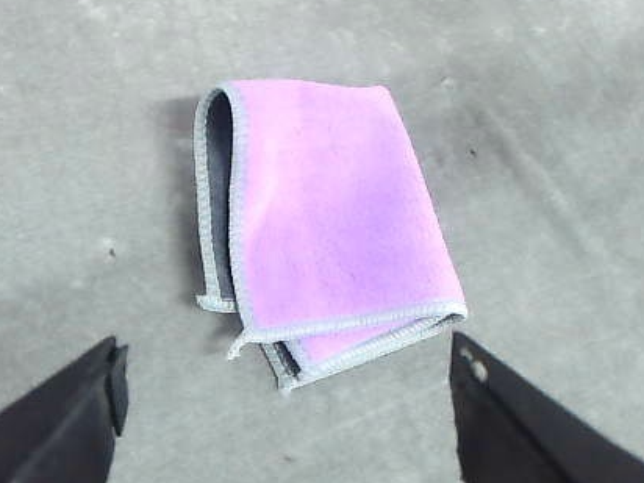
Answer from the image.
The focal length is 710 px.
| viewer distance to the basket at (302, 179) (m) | not found |
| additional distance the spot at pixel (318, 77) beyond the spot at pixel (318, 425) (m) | 0.07 |
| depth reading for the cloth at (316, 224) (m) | 0.35 |
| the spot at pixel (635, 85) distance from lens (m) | 0.50 |
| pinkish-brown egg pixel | no pinkish-brown egg in this image |
